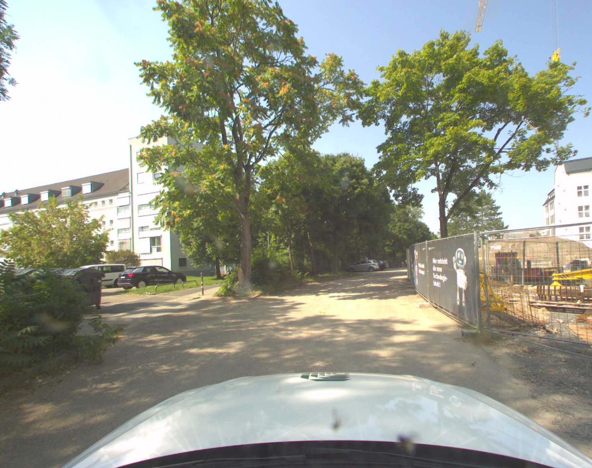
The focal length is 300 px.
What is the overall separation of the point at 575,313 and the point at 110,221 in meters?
53.8

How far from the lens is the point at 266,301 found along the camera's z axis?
11443 mm

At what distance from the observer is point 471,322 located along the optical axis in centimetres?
548

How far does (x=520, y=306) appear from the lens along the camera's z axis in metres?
7.31

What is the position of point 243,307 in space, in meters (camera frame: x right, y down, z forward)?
(-1.79, 2.51, 10.35)

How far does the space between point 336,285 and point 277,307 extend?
7654 millimetres

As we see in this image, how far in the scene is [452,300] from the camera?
661 centimetres

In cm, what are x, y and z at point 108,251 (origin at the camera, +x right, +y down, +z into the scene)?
(-2322, 228, 3947)

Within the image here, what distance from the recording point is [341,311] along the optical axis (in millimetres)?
8859

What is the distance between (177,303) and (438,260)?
9742mm

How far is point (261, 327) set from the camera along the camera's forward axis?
7028 millimetres

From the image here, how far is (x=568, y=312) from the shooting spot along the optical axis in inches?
281

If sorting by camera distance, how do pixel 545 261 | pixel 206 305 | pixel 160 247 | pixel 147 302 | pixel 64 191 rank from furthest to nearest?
pixel 64 191
pixel 160 247
pixel 545 261
pixel 147 302
pixel 206 305

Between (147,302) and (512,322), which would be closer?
(512,322)

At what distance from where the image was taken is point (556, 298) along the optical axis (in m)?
7.66

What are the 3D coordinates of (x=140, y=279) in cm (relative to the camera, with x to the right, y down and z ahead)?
(-965, 283, 1939)

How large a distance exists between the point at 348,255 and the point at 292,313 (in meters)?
35.5

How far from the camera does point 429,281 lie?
8586 millimetres

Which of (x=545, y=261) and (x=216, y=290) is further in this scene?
(x=545, y=261)

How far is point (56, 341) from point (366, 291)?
37.2 ft

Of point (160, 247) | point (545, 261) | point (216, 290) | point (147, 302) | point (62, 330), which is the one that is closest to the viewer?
point (62, 330)

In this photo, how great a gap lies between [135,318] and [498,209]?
7113 cm

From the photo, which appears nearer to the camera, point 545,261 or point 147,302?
point 147,302
